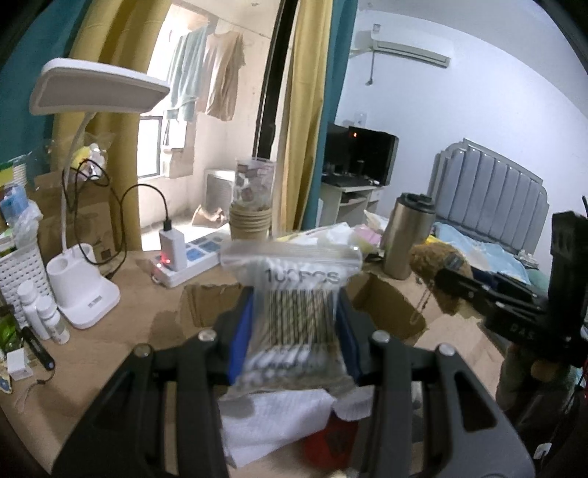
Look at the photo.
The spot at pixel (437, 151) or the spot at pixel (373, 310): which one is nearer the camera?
spot at pixel (373, 310)
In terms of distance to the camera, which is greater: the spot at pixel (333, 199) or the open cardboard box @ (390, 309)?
spot at pixel (333, 199)
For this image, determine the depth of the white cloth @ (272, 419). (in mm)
136
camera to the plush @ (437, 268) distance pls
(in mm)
166
